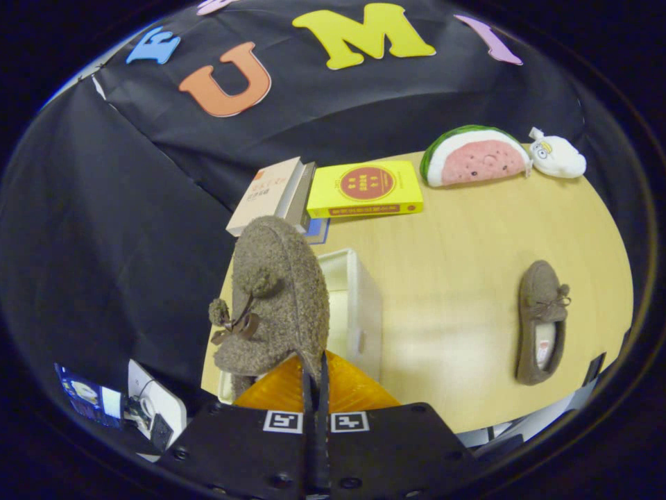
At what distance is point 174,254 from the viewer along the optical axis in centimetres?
81.2

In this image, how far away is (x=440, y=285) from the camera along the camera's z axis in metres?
0.38

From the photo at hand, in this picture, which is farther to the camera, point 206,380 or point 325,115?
point 325,115

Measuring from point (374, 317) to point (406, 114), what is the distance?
70.5 centimetres

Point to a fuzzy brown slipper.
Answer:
(277, 299)

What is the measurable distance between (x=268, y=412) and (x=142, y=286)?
3.243 feet

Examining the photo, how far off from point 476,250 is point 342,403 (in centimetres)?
42.6

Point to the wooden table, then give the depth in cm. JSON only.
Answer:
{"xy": [457, 236], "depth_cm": 41.8}

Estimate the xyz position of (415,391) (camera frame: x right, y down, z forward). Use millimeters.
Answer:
(137, 260, 272)

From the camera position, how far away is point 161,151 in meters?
0.69

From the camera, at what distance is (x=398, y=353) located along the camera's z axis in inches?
12.84

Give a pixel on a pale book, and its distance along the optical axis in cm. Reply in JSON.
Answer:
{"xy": [270, 196], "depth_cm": 54.0}

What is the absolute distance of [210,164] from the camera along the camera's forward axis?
2.632 ft

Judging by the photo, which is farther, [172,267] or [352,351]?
[172,267]

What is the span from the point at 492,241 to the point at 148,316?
1.22 m

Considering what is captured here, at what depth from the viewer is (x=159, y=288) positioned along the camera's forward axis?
0.74 meters

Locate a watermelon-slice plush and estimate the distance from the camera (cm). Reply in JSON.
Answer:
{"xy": [474, 155], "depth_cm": 38.9}

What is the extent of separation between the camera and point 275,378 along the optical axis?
0.10m

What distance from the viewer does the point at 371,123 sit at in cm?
62.9

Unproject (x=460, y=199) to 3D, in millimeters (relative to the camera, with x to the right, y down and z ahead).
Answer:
(309, -140, 463)

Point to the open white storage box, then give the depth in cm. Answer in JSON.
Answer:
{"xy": [363, 306], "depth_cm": 27.4}

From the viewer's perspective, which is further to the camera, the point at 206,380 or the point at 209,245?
the point at 209,245

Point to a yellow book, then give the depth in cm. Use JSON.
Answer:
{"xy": [368, 189], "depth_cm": 50.5}
